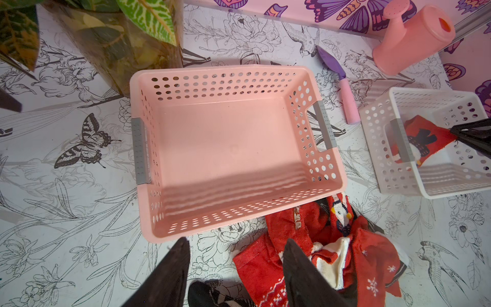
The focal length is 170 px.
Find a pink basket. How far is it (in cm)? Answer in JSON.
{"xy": [231, 162], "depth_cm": 31.4}
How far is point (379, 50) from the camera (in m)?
0.471
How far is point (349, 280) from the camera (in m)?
0.257
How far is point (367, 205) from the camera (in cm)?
36.9
